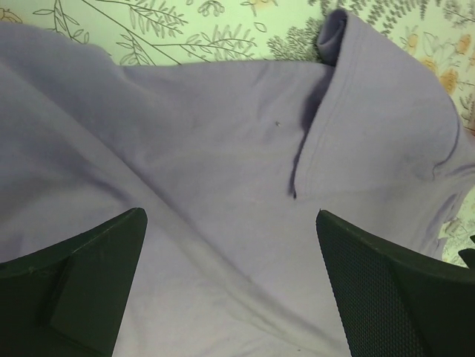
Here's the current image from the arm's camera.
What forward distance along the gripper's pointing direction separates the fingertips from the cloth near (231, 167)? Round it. About 7 cm along the axis.
